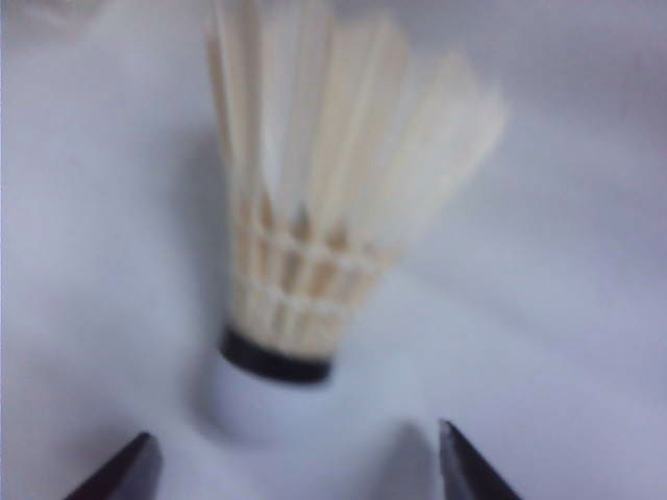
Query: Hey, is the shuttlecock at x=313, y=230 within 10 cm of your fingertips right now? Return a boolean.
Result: true
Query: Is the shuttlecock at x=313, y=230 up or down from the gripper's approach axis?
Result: up
